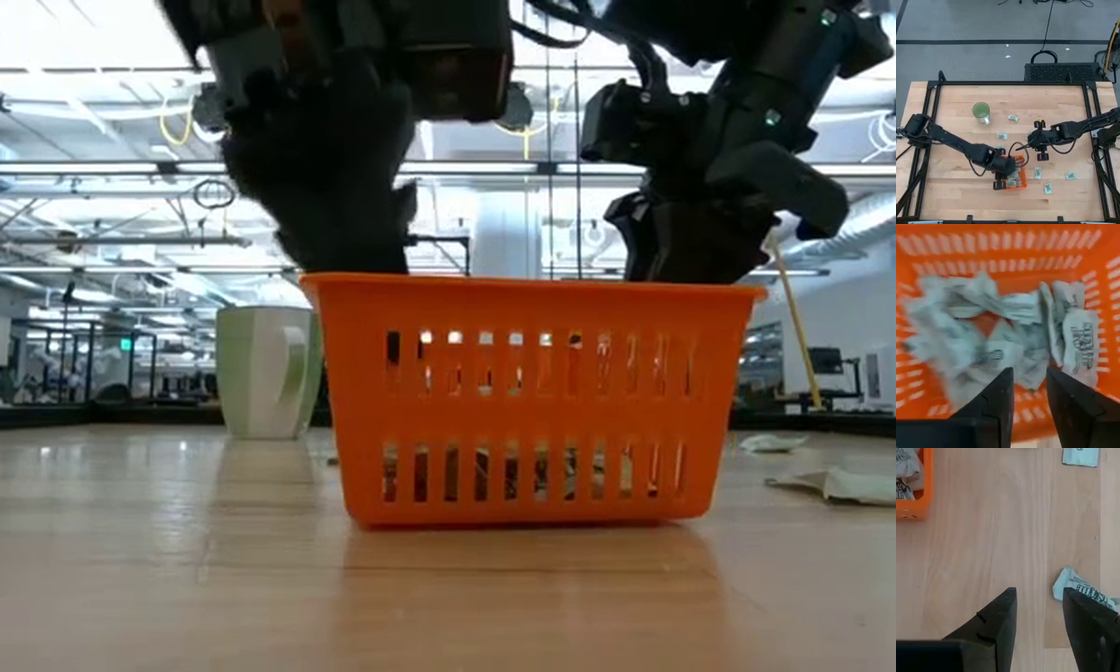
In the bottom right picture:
**Question:** Say the depth of the spot at (1064, 554).
**Answer:** It's about 18.3 cm away.

**Question:** How far away from the viewer does the spot at (899, 552) sit?
**Answer:** About 16.5 cm from the camera.

**Question:** Compute the depth of the spot at (1108, 540) in camera coordinates.
**Answer:** It's roughly 19.1 cm from the lens.

**Question:** how far away is the spot at (963, 490) from the spot at (919, 525)
**Answer:** I get 4.5 cm.

**Question:** Let me know the depth of the spot at (919, 525).
**Answer:** It's 17.0 cm away.

**Question:** depth of the spot at (963, 490)
**Answer:** Roughly 17.8 cm from the viewpoint.

**Question:** What distance is there between the spot at (1108, 540) and the spot at (912, 584)?
**Answer:** My estimate is 16.7 cm.

